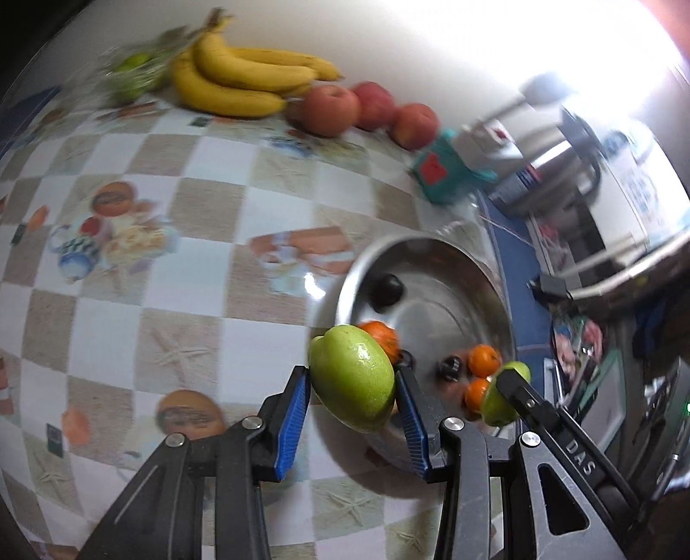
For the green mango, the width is 3.6 cm.
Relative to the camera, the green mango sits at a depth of 10.2 cm.
